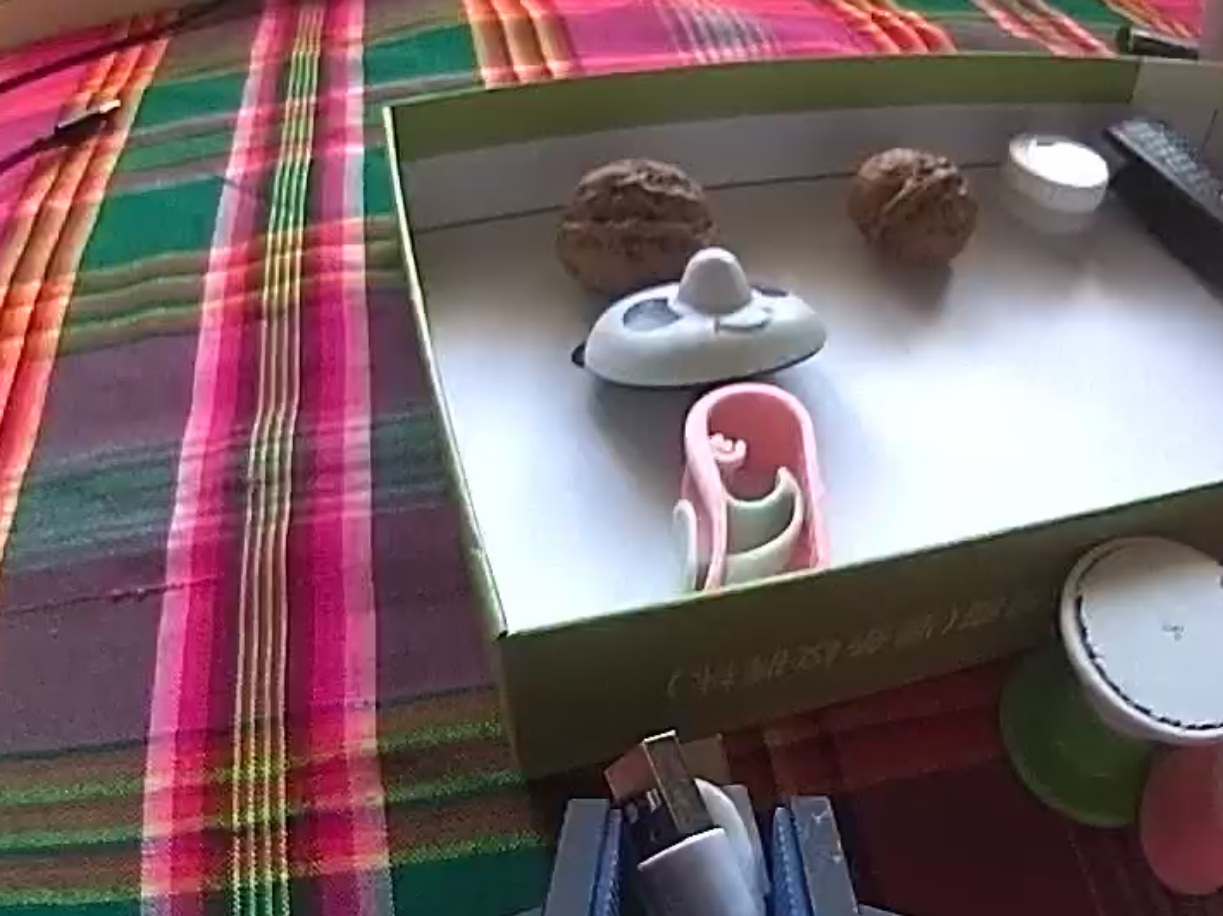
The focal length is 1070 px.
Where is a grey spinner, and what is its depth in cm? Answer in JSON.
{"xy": [701, 329], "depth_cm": 18.2}
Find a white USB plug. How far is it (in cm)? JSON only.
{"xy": [693, 861], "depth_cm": 11.2}
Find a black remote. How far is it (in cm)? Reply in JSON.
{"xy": [1218, 214], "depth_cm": 22.9}
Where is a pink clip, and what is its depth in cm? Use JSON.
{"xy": [753, 484], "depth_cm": 17.3}
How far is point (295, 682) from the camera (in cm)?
16.1
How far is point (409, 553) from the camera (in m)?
0.178
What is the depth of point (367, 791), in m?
0.150
